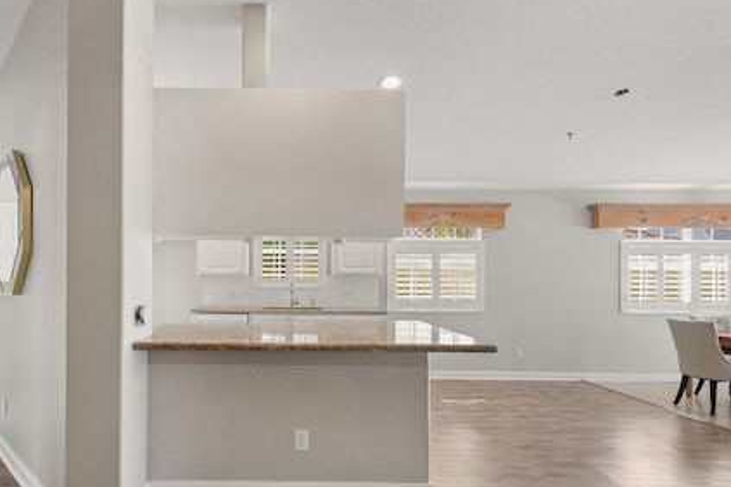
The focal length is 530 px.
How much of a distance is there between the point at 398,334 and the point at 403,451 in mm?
640

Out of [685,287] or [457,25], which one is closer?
[457,25]

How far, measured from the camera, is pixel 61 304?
228cm

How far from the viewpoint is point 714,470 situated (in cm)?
359

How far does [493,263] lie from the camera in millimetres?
7002

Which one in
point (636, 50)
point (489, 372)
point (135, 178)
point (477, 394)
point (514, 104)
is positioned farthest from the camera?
point (489, 372)

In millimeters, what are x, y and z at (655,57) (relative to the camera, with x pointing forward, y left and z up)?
(4027, -1943, 1254)

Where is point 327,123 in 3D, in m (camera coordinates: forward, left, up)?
(3.07, 0.23, 0.68)

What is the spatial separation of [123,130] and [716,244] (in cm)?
748

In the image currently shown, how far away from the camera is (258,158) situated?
2.99 m

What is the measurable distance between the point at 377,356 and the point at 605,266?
17.1 ft

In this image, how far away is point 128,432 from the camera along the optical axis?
233 cm

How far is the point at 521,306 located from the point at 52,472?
580 cm

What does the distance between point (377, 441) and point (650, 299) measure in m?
5.61

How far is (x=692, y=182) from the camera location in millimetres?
7170

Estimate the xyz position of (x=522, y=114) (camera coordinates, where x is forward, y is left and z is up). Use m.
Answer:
(4.93, -1.33, 1.11)

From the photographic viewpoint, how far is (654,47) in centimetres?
387

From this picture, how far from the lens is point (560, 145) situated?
5746 millimetres

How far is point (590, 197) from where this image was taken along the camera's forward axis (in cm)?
722

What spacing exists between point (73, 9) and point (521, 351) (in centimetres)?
614

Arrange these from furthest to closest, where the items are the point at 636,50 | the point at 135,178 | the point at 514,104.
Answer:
1. the point at 514,104
2. the point at 636,50
3. the point at 135,178

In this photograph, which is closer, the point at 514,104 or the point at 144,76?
the point at 144,76

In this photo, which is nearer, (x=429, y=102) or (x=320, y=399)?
(x=320, y=399)
